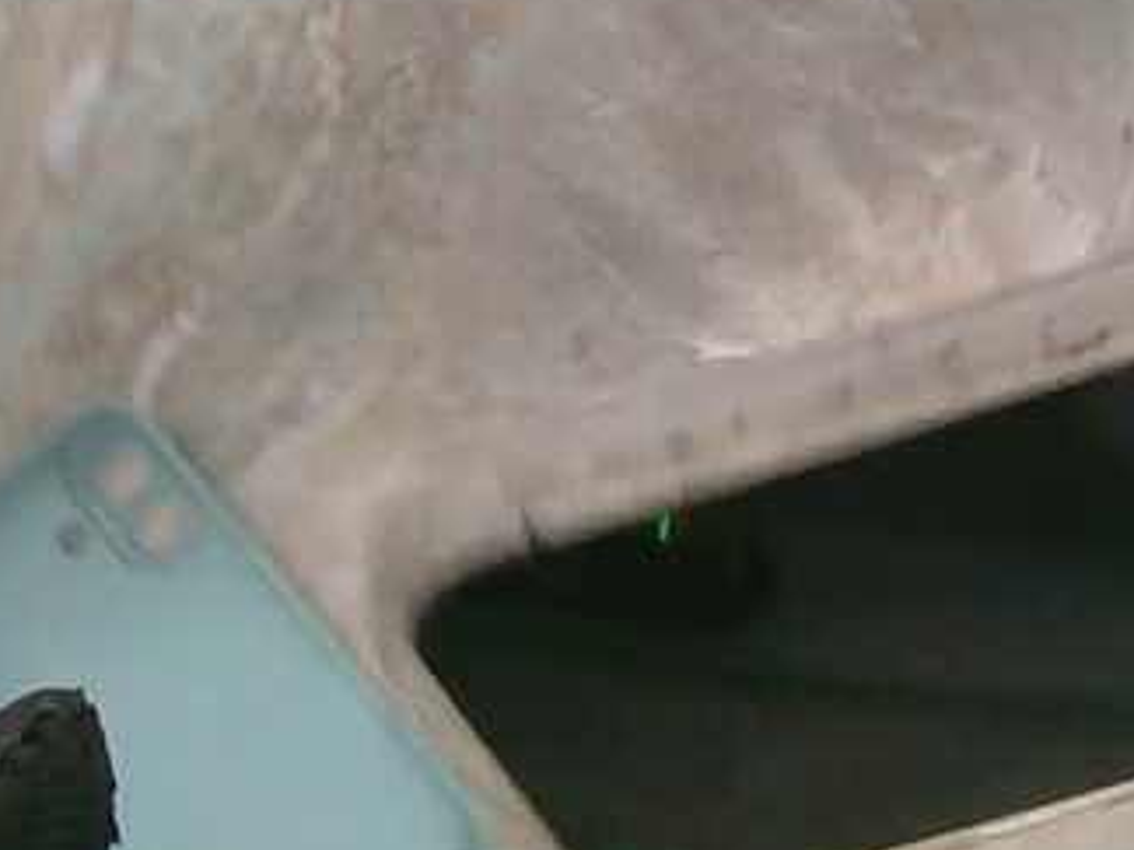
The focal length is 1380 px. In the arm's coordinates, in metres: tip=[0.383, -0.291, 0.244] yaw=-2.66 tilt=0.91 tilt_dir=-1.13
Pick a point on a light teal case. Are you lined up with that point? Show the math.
Light teal case: at (295, 834)
Spot straight below the gripper: (741, 810)
Error right in the image ≈ -0.093 m
Error up in the image ≈ 0.008 m
Image right, in the arm's axes = (cos(yaw), sin(yaw)) = (cos(-2.66), sin(-2.66)) = (-0.886, -0.463)
Image up, in the arm's axes = (-sin(yaw), cos(yaw)) = (0.463, -0.886)
Move = error right × image right + error up × image up = -0.093 × (-0.886, -0.463) + 0.008 × (0.463, -0.886) = (0.086, 0.036) m
Target = tip + move = (0.383, -0.291) + (0.086, 0.036) = (0.469, -0.255) m
Distance to move = √(0.086² + 0.036²) = 0.093 m
Lined up (within 0.02 m)? 0.093 ≥ 0.02, so no
